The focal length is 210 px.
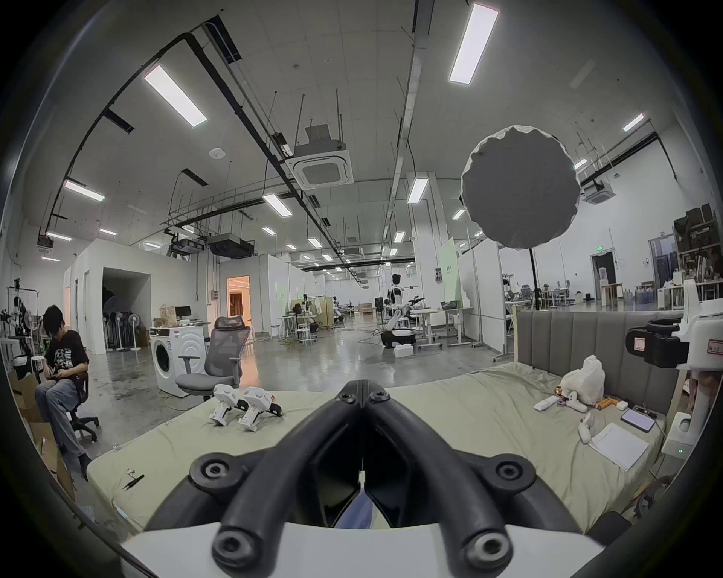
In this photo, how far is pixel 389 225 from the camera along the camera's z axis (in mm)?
7653

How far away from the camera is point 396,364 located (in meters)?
3.19

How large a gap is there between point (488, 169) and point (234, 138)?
18.630 ft

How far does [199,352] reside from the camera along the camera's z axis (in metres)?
2.07

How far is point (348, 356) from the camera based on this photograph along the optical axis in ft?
13.13

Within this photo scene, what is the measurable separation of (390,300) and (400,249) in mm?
3721

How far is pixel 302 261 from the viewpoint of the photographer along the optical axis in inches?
307.70

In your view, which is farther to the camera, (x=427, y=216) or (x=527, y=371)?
(x=427, y=216)

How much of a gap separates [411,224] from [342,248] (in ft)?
9.48

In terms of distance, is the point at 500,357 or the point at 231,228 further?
the point at 231,228

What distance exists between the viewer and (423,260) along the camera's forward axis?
6.13 meters

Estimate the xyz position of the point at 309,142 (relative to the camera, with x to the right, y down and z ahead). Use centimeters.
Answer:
(-135.2, -375.9, 449.6)

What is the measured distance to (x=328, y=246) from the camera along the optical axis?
808.6 centimetres

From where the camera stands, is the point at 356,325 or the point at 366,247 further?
the point at 366,247

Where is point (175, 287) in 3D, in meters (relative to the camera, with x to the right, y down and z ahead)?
(-6.159, -0.055, 5.258)

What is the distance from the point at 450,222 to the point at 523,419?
7.14 metres

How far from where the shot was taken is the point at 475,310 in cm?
359.4

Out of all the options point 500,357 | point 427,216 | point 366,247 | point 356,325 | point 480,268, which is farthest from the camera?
point 366,247

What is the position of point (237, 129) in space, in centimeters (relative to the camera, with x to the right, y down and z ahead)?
(-296.0, -379.0, 353.6)

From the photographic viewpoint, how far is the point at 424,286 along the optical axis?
5.94m

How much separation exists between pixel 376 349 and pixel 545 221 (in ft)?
12.83

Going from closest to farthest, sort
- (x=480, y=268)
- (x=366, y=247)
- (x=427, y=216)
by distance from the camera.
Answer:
(x=480, y=268)
(x=427, y=216)
(x=366, y=247)

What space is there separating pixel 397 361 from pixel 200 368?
9.281ft
